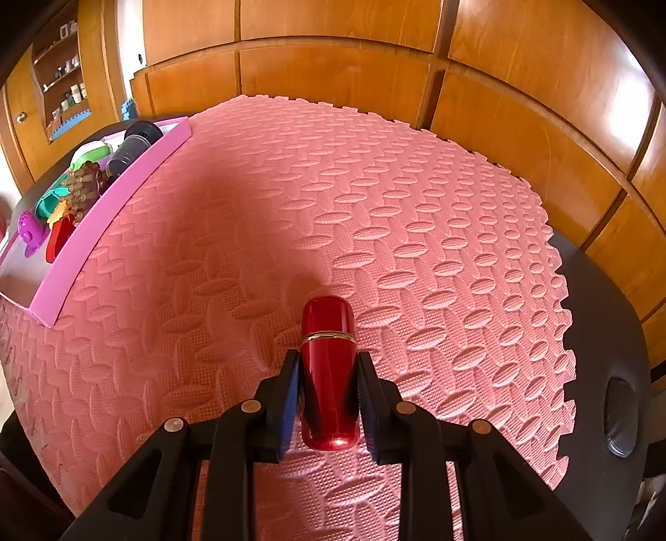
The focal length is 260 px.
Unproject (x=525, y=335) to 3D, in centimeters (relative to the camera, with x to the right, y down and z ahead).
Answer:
(14.7, 3.4, 14.8)

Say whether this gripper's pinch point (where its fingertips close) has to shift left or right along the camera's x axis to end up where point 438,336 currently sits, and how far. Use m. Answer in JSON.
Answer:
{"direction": "right", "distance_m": 0.065}

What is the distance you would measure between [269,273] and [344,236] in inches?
2.36

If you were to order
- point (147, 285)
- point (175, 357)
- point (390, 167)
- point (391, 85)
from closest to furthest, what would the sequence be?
point (175, 357), point (147, 285), point (390, 167), point (391, 85)

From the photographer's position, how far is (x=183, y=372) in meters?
0.12

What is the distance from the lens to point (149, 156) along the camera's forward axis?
7.77 inches

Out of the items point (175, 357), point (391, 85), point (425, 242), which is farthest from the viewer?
point (391, 85)

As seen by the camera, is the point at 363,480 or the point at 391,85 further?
the point at 391,85

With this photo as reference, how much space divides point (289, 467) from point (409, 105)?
0.46 metres

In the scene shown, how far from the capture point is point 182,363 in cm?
12.0

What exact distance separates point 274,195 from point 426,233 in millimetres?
129

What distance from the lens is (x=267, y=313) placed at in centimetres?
14.3

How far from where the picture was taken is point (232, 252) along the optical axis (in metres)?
0.17

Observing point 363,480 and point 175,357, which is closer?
point 363,480

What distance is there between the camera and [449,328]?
0.15 meters

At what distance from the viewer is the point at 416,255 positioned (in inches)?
7.02

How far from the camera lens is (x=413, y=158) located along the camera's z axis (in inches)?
10.45

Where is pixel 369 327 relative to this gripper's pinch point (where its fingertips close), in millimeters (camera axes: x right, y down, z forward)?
(22, -15, 15)

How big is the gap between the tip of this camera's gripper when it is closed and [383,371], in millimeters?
29

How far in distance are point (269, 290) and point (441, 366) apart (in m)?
0.11

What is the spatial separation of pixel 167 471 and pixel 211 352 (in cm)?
8.5

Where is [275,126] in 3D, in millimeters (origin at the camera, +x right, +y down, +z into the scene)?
(-70, -218, 287)

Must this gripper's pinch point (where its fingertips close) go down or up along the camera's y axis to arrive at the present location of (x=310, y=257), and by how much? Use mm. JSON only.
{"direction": "up", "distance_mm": 58}

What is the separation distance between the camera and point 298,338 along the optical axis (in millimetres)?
137

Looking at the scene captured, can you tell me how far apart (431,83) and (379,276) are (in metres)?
0.35

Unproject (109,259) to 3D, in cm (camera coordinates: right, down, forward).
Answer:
(-17.8, -2.5, 15.1)
